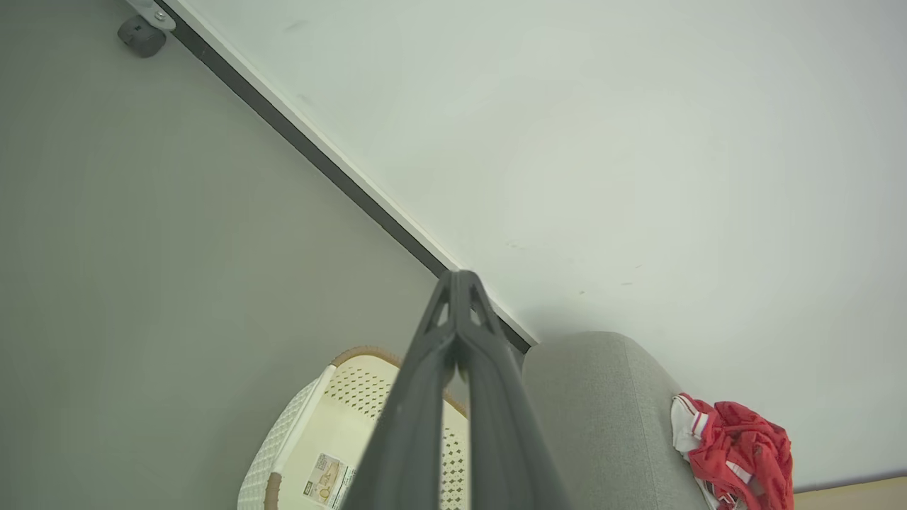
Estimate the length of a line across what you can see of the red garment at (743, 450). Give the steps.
Actual size ≈ 15.0 cm
Edges: (688, 452), (790, 450)
Size in pixels = √((790 − 688)² + (452 − 450)²) = 102 px
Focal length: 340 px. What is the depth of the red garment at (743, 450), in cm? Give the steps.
Depth = focal length × actual size ÷ size in pixels = 340 × 15.0 ÷ 102 = 50.0 cm
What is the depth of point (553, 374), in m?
0.684
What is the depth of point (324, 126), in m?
0.639
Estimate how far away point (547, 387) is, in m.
0.674
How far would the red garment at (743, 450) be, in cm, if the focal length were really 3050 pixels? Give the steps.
Depth = focal length × actual size ÷ size in pixels = 3050 × 15.0 ÷ 102 = 448.5 cm
